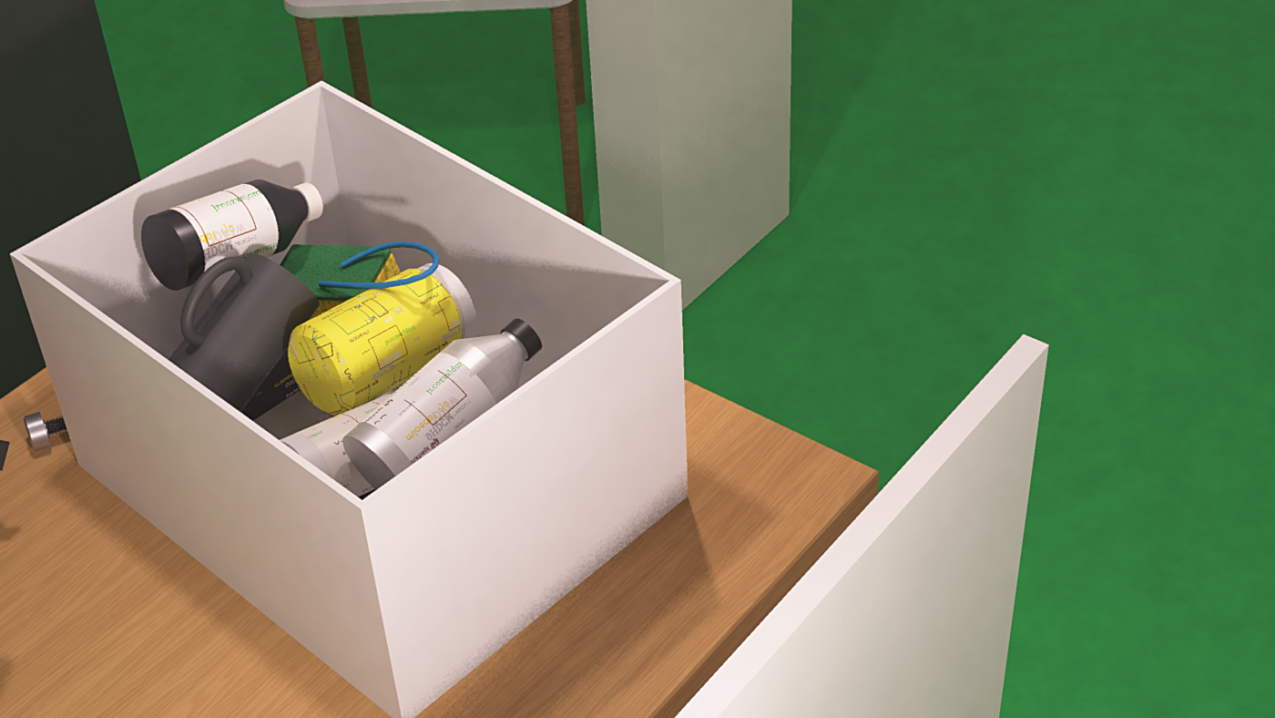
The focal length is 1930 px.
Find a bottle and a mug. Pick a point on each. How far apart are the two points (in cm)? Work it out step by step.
Bottle: pixel (440, 401), depth: about 134.9 cm
Mug: pixel (241, 326), depth: about 143.7 cm
Offset across the image: about 16.6 cm
Depth offset = 143.7 - 134.9 = 8.8 cm
Straight-line distance = sqrt(offset across the image^2 + depth offset^2) = sqrt(16.6^2 + 8.8^2) = 18.8 cm
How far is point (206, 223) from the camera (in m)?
1.456
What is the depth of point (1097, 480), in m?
2.677
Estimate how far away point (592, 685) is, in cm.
138.3
